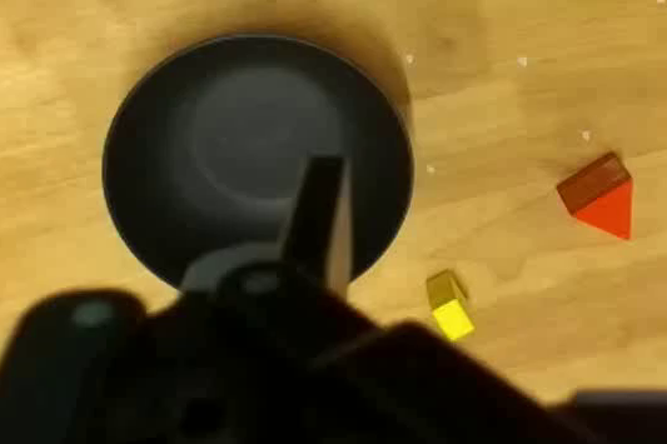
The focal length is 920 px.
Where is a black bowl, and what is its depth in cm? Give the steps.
Position in the image: (255, 103)
Edges: (103, 167), (409, 149)
Apparent size = sqrt((409 - 103)**2 + (167 - 149)**2) = 307 px
Real size ~ 17.0 cm
Depth = focal length * real size / apparent size = 920 * 17.0 / 307 = 50.9 cm
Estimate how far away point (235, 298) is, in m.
0.110
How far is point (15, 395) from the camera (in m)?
0.092
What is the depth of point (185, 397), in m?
0.111
